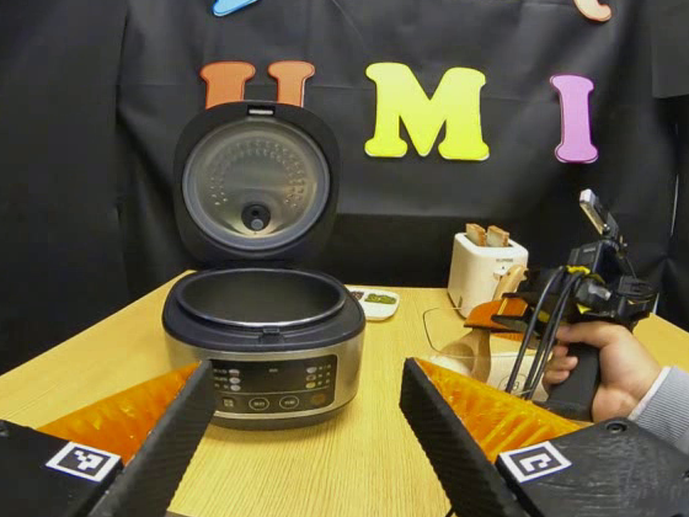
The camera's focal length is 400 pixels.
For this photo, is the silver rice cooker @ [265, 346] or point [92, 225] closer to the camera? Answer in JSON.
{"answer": "silver rice cooker @ [265, 346]"}
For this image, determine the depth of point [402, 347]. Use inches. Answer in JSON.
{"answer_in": 24.2}
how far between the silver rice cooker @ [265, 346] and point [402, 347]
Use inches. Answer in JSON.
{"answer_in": 12.7}
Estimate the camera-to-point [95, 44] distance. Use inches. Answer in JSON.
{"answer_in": 28.8}
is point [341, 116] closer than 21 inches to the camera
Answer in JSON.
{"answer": false}
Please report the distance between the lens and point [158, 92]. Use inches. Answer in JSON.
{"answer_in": 34.9}
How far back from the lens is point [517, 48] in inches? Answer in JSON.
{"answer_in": 34.2}
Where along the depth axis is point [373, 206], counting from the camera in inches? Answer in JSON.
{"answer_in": 38.6}
